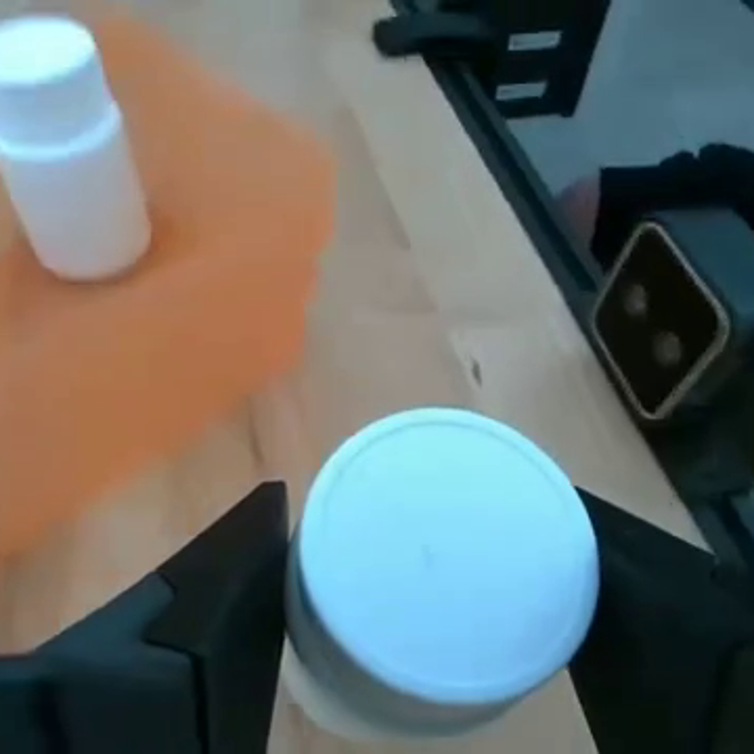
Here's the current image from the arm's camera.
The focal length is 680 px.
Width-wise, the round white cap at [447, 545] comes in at 3.4 cm.
